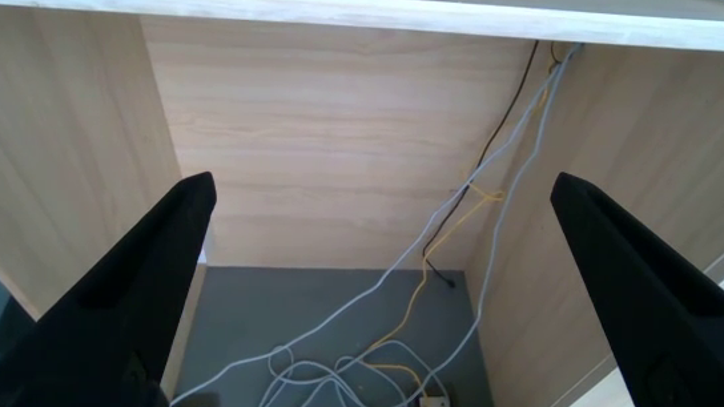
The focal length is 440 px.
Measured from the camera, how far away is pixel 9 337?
100.0 centimetres

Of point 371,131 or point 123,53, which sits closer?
point 123,53

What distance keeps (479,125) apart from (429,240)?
1.197 ft

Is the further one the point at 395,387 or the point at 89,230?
the point at 395,387

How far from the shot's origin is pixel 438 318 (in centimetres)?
117.5

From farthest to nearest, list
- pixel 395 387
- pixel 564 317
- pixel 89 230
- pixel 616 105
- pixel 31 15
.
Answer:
1. pixel 395 387
2. pixel 564 317
3. pixel 616 105
4. pixel 89 230
5. pixel 31 15

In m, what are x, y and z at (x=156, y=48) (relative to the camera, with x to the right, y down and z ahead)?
(-0.351, -0.265, 0.755)

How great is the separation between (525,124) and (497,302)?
1.391 feet

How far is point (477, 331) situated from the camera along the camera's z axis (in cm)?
115.6

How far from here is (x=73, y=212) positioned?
56.0cm

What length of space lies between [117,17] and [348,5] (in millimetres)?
568

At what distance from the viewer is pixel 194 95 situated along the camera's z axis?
82.6cm

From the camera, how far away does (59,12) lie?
1.661ft

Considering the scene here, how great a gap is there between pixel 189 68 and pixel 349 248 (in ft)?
1.989

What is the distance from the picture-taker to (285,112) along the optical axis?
0.870m

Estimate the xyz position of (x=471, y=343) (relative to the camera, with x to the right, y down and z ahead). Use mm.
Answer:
(284, 361, 1138)

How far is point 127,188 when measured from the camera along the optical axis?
0.704m

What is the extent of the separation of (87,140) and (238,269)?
27.55 inches

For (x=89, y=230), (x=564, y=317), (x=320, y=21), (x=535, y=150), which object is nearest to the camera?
(x=320, y=21)

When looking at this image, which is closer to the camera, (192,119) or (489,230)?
(192,119)

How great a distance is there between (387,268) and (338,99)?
56.5cm

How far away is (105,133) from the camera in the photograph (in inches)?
24.70

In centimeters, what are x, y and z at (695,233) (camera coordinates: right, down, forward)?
(40.7, 3.7, 54.3)
